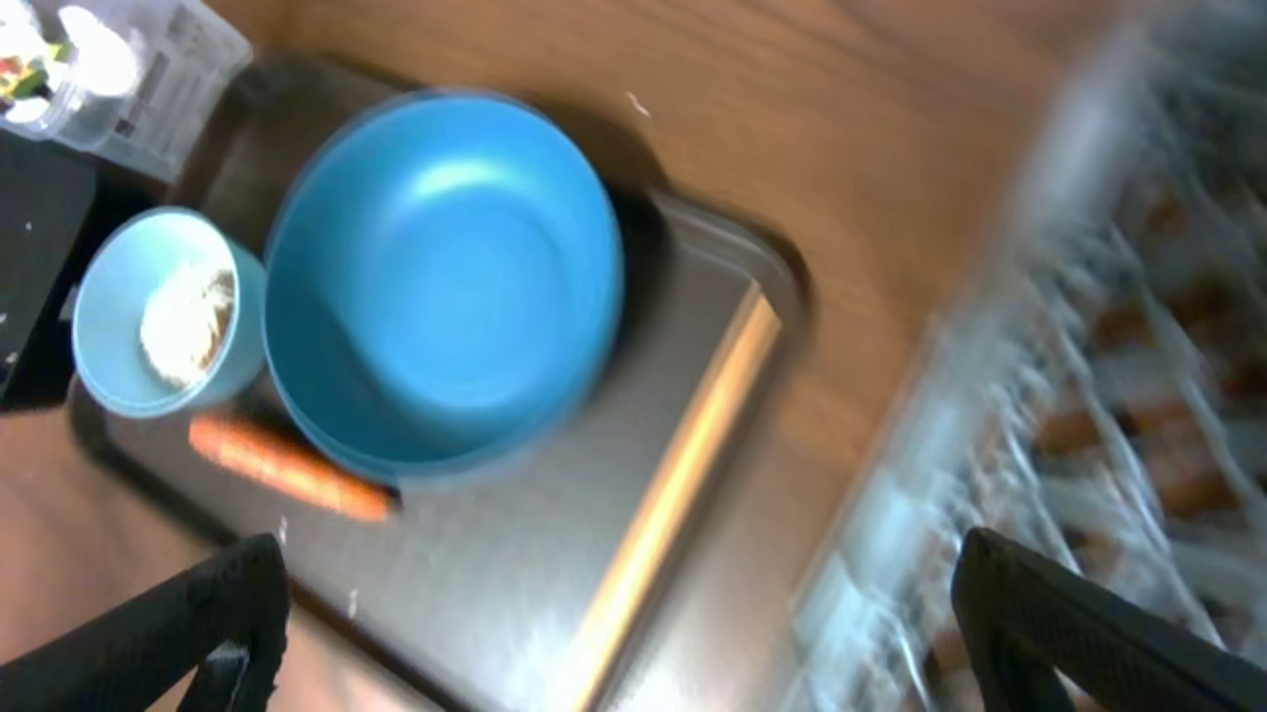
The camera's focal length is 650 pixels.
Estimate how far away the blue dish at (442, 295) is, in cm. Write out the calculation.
Actual size ≈ 19.0 cm
Edge pixels: (363, 119), (511, 443)
Size in pixels = √((511 − 363)² + (443 − 119)²) = 356 px
Depth = focal length × actual size ÷ size in pixels = 650 × 19.0 ÷ 356 = 34.7 cm
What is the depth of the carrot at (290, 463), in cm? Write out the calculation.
Actual size ≈ 2.6 cm
Edge pixels: (280, 489), (298, 445)
Size in pixels = √((298 − 280)² + (489 − 445)²) = 48 px
Depth = focal length × actual size ÷ size in pixels = 650 × 2.6 ÷ 48 = 35.2 cm
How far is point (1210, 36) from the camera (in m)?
0.299
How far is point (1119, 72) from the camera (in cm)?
30.8
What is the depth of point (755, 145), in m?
0.347
